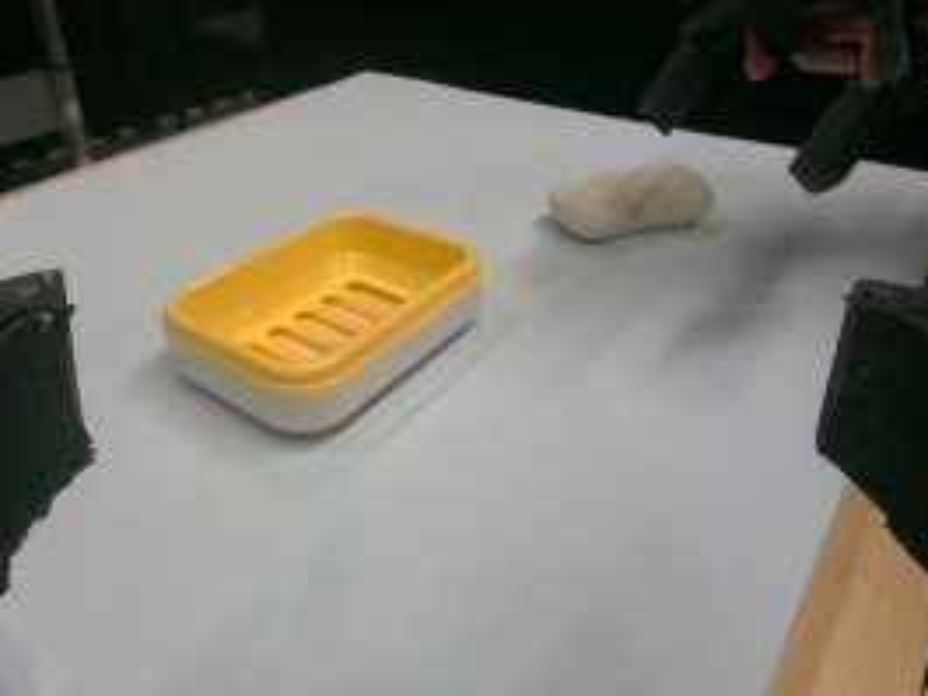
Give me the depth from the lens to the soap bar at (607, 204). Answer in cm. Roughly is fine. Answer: 42 centimeters.
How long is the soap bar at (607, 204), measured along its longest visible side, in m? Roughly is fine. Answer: 0.09 meters.
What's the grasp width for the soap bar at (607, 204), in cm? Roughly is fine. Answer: 4 centimeters.
